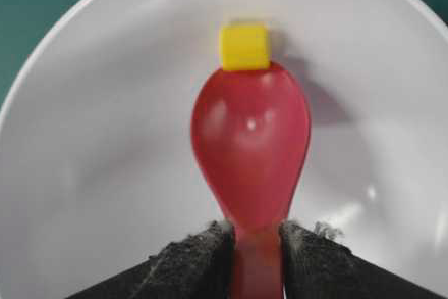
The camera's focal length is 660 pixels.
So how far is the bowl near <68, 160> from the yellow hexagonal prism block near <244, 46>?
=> ~2.7 inches
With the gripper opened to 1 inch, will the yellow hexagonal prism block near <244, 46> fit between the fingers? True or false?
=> true
